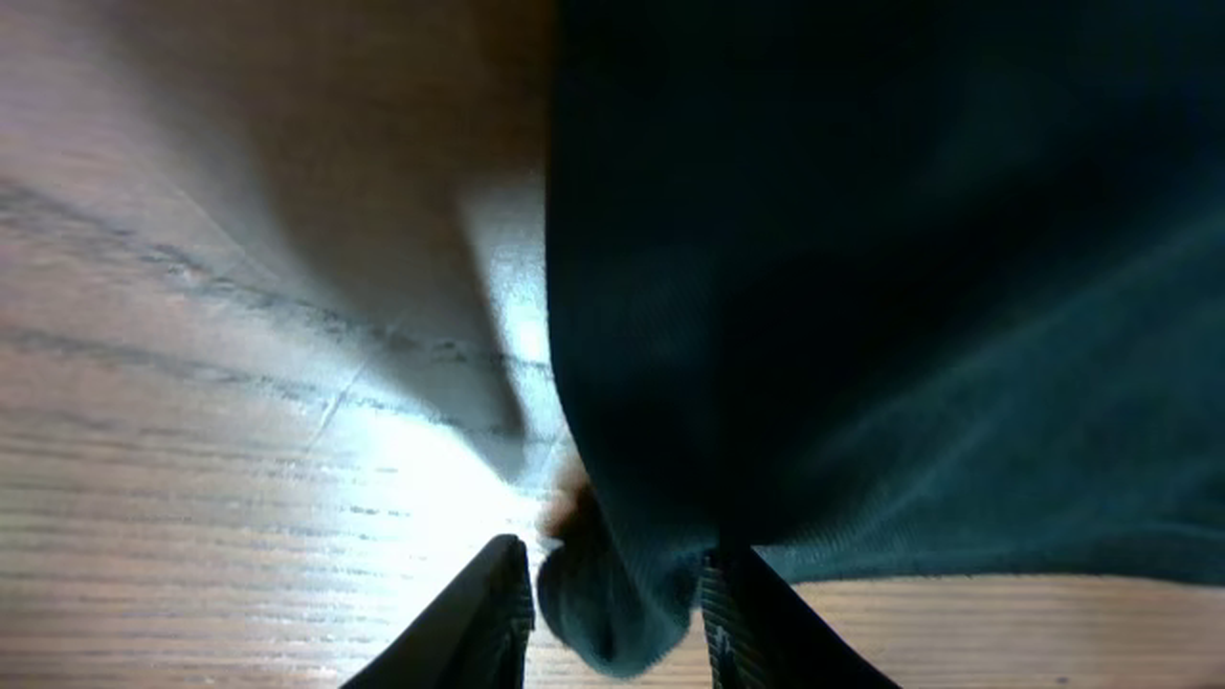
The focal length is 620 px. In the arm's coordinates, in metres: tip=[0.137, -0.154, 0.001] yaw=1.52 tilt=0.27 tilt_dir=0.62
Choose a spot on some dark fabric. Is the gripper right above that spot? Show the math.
Dark fabric: at (887, 251)
Spot straight below the gripper: (610, 565)
Error right in the image ~ 0.038 m
Error up in the image ~ 0.046 m
Image right, in the arm's axes = (cos(yaw), sin(yaw)) = (cos(1.52), sin(1.52)) = (0.051, 0.999)
Image up, in the arm's axes = (-sin(yaw), cos(yaw)) = (-0.999, 0.051)
Move = error right * image right + error up * image up = 0.038 * (0.051, 0.999) + 0.046 * (-0.999, 0.051) = (-0.044, 0.040) m
Target = tip + move = (0.137, -0.154) + (-0.044, 0.040) = (0.093, -0.114) m
Distance to move = sqrt((-0.044)**2 + 0.040**2) = 0.059 m
Lined up (within 0.02 m)? 0.059 >= 0.02, so no
